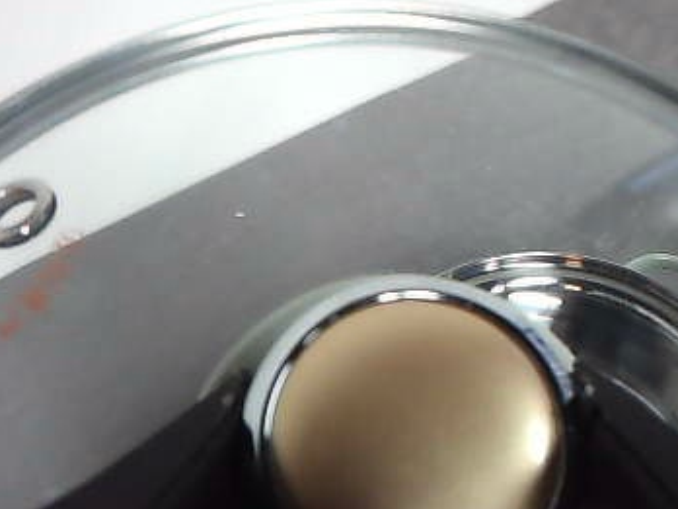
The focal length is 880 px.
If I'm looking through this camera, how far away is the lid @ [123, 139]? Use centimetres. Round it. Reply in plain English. Looking through the camera, the lid @ [123, 139] is about 72 centimetres away.
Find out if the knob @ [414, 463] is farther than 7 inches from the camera no
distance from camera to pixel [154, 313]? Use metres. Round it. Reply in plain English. Pixel [154, 313] lies at roughly 0.70 metres from the camera.
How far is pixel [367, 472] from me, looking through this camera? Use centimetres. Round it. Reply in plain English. The camera sees pixel [367, 472] at a depth of 10 centimetres.
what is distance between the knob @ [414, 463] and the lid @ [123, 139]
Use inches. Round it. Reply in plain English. distance from the knob @ [414, 463] to the lid @ [123, 139] is roughly 26 inches
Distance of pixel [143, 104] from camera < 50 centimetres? no
